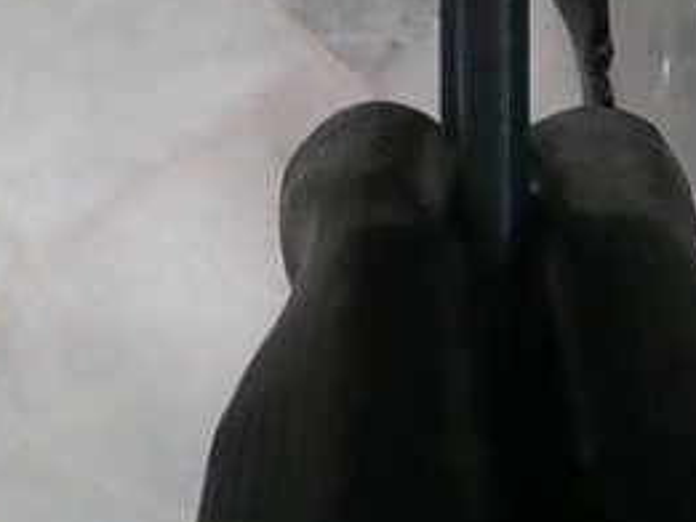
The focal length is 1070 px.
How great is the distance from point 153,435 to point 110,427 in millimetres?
28

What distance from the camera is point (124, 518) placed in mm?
715

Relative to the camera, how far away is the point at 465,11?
3.25 inches

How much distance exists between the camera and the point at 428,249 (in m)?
0.076

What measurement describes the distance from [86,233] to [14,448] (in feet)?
0.508

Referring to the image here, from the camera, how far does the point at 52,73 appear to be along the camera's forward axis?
2.097ft

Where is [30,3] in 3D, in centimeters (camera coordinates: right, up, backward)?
(-18.6, 15.0, -62.4)

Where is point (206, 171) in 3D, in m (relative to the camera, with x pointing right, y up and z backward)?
(-0.083, 0.053, -0.643)

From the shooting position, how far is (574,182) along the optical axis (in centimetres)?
8.3

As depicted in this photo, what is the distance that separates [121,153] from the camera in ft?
2.129

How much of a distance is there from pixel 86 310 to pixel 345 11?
9.61 inches

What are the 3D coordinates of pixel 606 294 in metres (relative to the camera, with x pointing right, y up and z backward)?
(0.017, -0.002, -0.072)

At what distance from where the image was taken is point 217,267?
0.653 m

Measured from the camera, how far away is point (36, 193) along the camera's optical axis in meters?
0.661

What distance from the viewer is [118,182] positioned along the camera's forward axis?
65.2 centimetres

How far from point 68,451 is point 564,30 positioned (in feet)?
1.323

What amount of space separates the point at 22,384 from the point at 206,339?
0.124 meters
